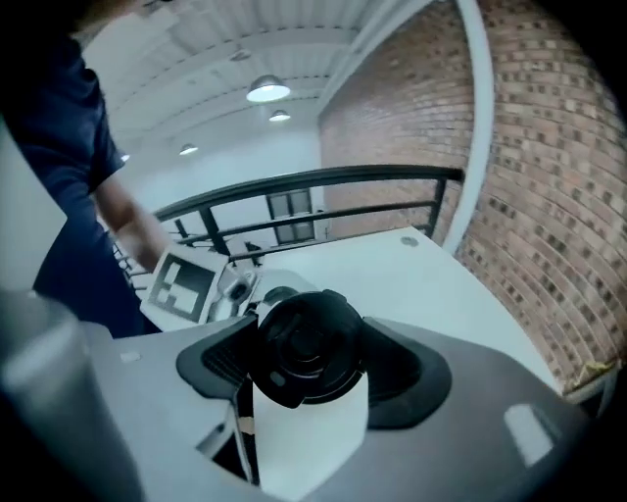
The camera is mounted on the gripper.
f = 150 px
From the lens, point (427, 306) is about 267 mm away.
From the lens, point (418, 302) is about 280 mm away.
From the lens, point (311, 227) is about 5200 mm away.
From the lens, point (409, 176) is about 648 mm away.
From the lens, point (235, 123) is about 3303 mm away.
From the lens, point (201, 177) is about 3840 mm away.
